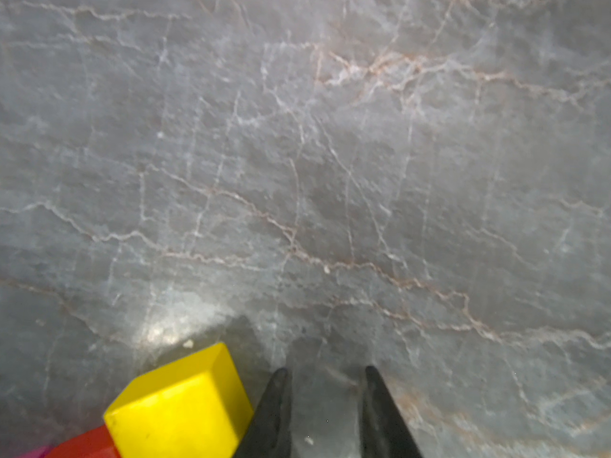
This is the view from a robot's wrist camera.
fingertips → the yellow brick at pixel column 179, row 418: 4 centimeters
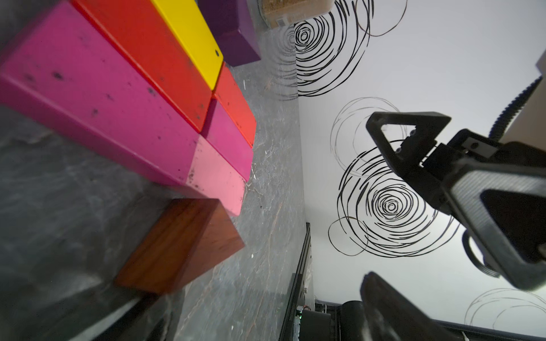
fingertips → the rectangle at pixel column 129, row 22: 12 centimeters
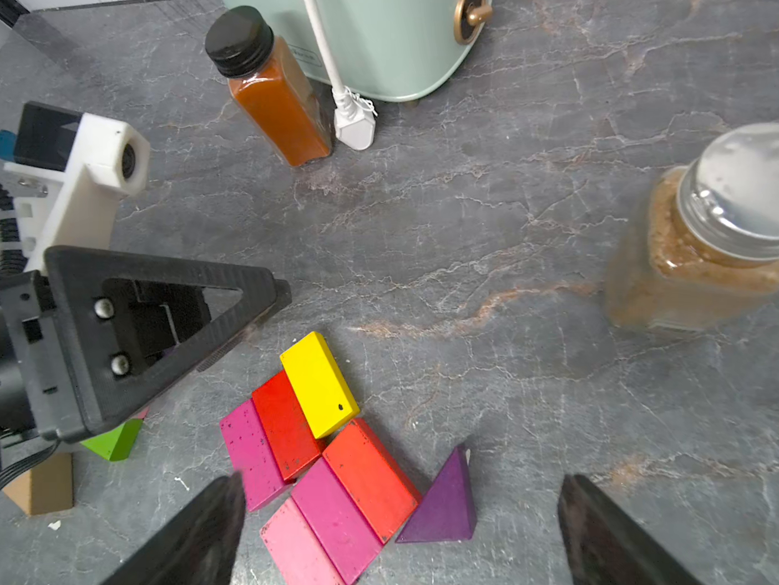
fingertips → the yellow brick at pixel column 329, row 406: 16 centimeters
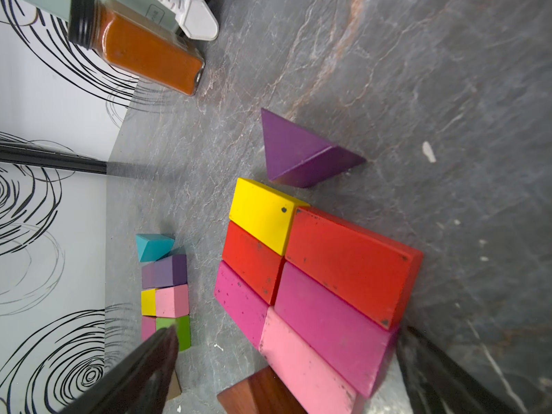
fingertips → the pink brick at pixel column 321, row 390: 4 centimeters
